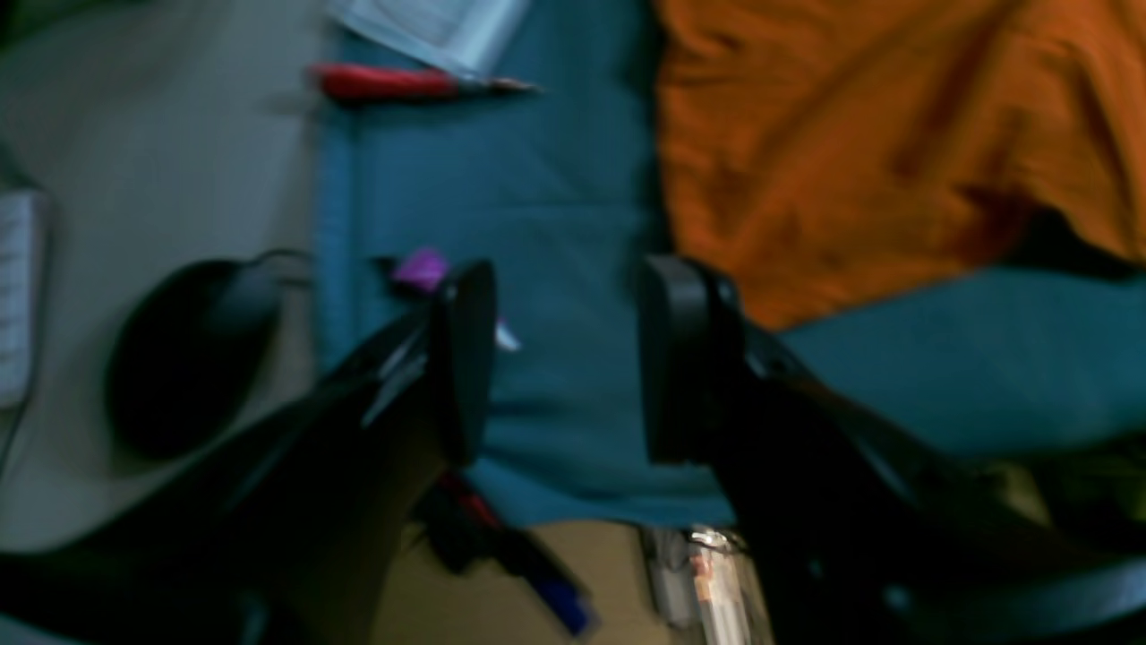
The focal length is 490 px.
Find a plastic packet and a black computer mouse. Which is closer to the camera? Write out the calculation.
Plastic packet: at (439, 28), depth ≈ 31.6 cm
Black computer mouse: at (192, 349), depth ≈ 25.5 cm
Comparison: 25.5 < 31.6
Closer to the camera: black computer mouse
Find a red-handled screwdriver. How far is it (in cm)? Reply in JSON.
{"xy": [403, 82], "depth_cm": 30.0}
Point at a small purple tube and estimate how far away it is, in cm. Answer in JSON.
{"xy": [421, 270], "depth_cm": 27.9}
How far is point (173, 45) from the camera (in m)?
0.316
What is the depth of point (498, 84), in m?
0.312
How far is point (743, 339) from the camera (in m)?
0.083
